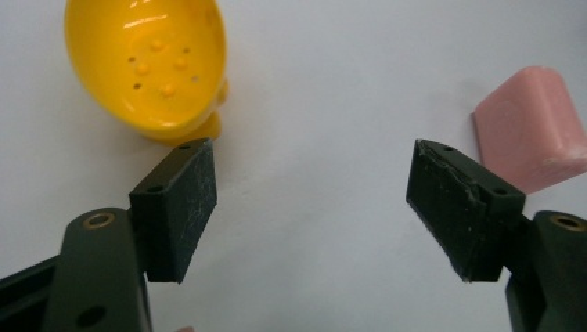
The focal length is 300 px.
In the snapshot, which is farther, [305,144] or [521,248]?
[305,144]

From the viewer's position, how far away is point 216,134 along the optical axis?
0.611 feet

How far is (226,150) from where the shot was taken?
186mm

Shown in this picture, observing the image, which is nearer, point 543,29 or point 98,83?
point 98,83

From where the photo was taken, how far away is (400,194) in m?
0.196

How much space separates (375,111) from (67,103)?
203 mm

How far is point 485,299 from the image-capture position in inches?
6.88

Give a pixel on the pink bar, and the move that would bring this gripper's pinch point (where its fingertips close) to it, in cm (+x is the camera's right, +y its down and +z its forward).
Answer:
[532, 127], offset (14.0, -1.9, 7.4)

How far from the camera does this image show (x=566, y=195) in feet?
0.734

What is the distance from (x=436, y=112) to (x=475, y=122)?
32 mm

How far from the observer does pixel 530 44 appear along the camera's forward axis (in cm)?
30.4

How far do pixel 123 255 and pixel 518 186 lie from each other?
221 mm

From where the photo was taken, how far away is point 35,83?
0.597 ft

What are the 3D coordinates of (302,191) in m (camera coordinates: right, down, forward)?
(0.005, 0.015, 0.183)

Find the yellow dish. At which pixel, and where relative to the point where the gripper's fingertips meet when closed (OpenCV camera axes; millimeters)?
[148,65], offset (-90, -55, 68)

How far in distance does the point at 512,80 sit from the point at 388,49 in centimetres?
9.8

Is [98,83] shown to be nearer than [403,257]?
Yes

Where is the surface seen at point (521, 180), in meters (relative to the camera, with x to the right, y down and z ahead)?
(0.143, 0.009, 0.187)

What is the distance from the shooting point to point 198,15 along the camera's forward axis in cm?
18.1
